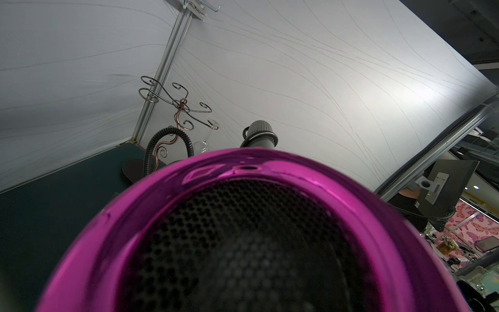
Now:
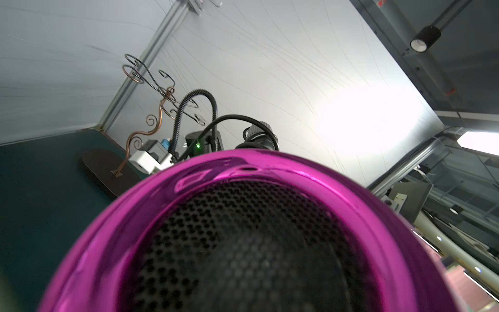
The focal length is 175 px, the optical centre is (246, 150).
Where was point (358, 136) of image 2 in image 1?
[383, 115]
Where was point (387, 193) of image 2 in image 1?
[424, 173]
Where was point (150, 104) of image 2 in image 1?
[171, 113]
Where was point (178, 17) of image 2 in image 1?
[183, 27]
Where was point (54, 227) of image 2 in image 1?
hidden
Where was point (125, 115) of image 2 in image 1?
[152, 126]
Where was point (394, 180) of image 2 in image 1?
[432, 158]
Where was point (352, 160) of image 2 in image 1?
[378, 142]
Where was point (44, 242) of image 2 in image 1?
hidden
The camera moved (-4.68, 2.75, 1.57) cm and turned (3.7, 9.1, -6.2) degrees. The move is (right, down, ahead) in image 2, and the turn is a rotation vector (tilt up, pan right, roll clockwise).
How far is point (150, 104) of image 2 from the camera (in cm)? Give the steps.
Match in image 1: (171, 113)
Lens distortion: small
With the camera's turn undone = (171, 113) rotated by (-3.7, -9.1, 6.2) degrees = (141, 112)
Disparity in x = 141 - 150 = -9 px, too small to triangulate
Depth by eye ≈ 70.8 cm
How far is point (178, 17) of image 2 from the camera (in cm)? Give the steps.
Match in image 1: (183, 27)
Lens distortion: small, but non-square pixels can throw off triangulation
Depth by eye ≈ 62.0 cm
